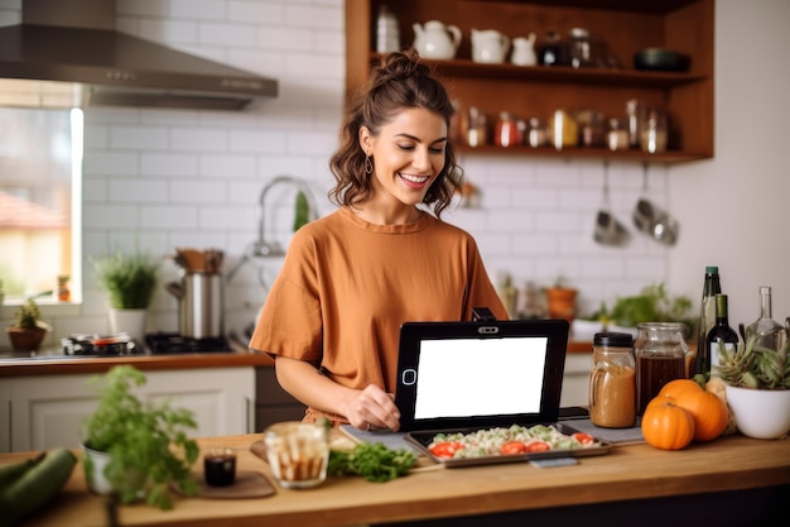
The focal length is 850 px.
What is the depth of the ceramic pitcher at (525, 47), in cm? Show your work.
Edge pixels: (531, 32), (531, 66)
True size ≈ 16.9 cm
Size in the image = 66 - 32 = 34 px
Depth = focal length · true size / size in the image = 850 · 16.9 / 34 = 422.5 cm
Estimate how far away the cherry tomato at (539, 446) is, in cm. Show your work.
Edge pixels: (525, 447), (550, 447)
True size ≈ 5.1 cm
Size in the image = 550 - 525 = 25 px
Depth = focal length · true size / size in the image = 850 · 5.1 / 25 = 173.4 cm
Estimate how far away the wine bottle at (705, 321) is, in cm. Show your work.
Edge pixels: (714, 265), (701, 373)
True size ≈ 28.3 cm
Size in the image = √((714 - 701)² + (373 - 265)²) = 109 px
Depth = focal length · true size / size in the image = 850 · 28.3 / 109 = 220.7 cm
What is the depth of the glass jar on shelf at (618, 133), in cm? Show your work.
Edge pixels: (615, 117), (615, 150)
True size ≈ 17.1 cm
Size in the image = 150 - 117 = 33 px
Depth = focal length · true size / size in the image = 850 · 17.1 / 33 = 440.5 cm
